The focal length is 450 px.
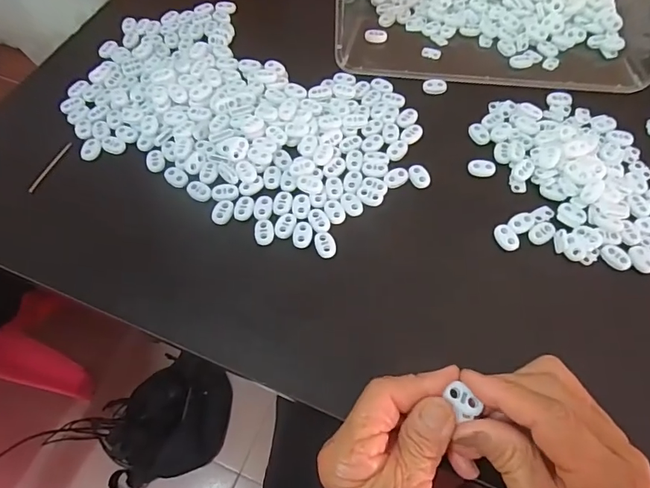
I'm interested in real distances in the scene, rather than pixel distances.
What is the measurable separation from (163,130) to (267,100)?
9.9 cm

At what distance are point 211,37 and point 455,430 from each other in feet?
1.442

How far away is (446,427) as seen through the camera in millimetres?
232

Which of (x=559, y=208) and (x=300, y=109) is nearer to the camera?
(x=559, y=208)

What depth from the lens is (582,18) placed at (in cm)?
46.6

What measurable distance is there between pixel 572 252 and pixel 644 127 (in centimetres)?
16.4

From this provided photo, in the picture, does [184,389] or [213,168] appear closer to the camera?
[213,168]

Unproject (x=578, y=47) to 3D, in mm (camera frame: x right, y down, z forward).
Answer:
(258, -201, 462)

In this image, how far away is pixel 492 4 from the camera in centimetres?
48.3

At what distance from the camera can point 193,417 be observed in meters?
0.989

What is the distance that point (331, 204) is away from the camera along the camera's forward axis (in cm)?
37.6

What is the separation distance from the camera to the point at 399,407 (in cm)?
23.5

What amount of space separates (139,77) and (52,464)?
994mm

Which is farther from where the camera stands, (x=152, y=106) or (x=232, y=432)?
(x=232, y=432)

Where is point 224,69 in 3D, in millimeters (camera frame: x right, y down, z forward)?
(-98, -170, 443)

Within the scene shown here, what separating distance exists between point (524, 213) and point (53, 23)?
31.66 inches

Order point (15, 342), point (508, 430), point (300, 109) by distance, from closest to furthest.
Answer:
point (508, 430), point (300, 109), point (15, 342)

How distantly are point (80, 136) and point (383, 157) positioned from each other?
277 mm

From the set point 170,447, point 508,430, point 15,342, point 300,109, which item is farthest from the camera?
point 170,447

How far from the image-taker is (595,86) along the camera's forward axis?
438 millimetres

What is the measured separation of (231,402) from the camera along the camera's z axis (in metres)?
1.012

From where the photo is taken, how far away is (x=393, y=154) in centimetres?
40.1

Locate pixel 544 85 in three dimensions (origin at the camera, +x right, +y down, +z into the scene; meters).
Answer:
(0.213, -0.154, 0.440)
